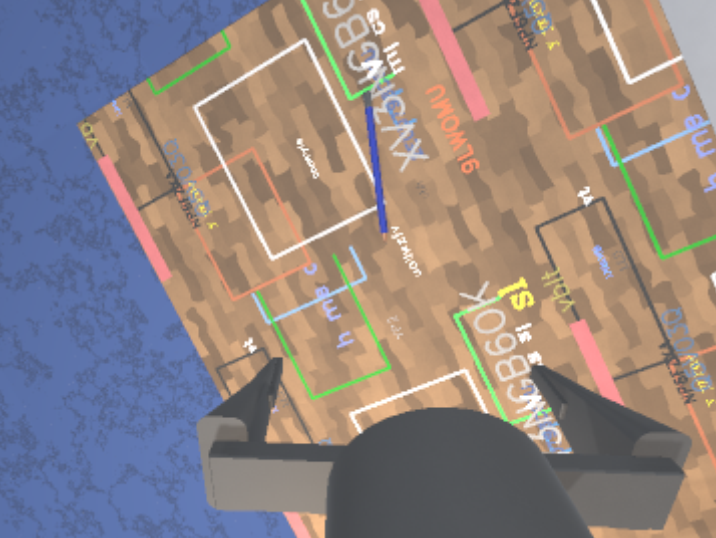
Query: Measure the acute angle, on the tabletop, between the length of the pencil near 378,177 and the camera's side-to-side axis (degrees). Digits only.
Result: 83
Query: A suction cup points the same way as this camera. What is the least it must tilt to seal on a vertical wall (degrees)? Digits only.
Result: 78
